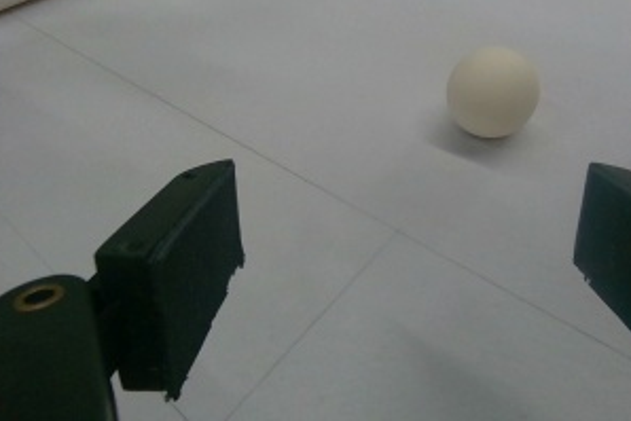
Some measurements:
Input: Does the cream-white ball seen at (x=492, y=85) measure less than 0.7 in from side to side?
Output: No
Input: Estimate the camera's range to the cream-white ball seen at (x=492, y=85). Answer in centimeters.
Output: 18.7 cm
